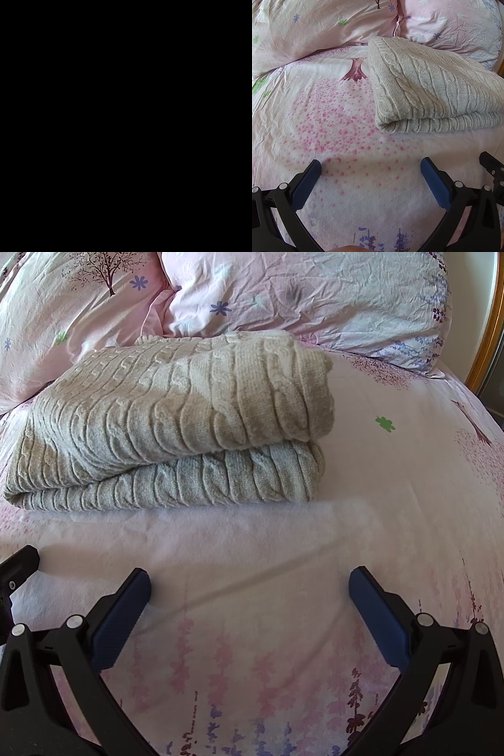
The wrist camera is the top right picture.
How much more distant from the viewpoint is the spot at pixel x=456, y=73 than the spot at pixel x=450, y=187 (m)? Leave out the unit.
0.051
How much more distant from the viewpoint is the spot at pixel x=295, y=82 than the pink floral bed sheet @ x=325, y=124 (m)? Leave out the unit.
0.056
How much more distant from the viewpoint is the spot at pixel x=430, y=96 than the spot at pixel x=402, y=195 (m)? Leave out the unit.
0.026
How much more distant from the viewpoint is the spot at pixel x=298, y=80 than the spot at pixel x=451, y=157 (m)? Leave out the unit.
0.079
